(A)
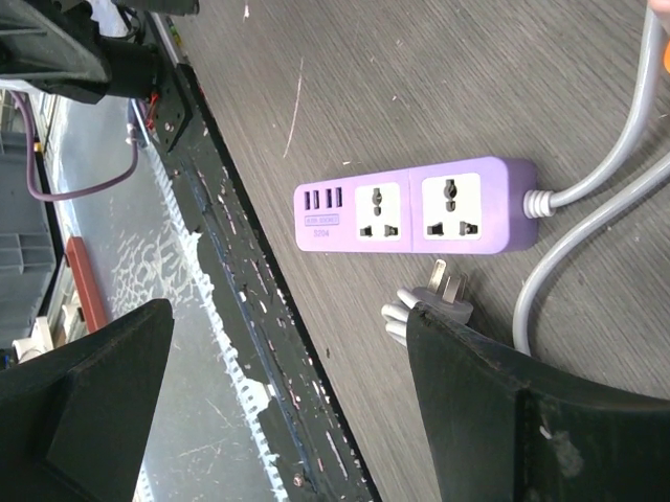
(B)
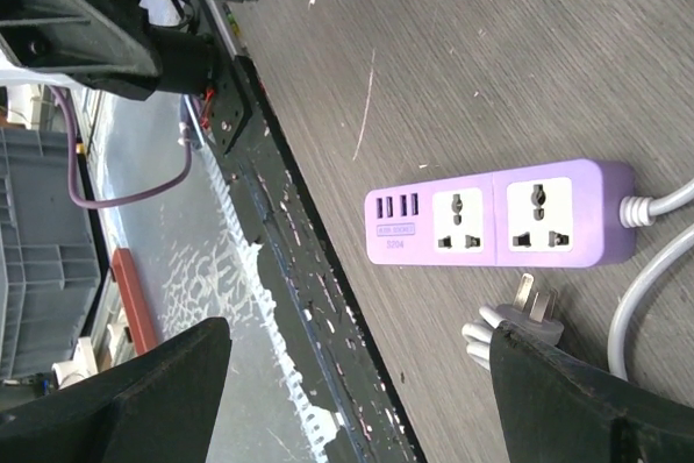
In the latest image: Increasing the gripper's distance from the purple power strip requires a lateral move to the left.
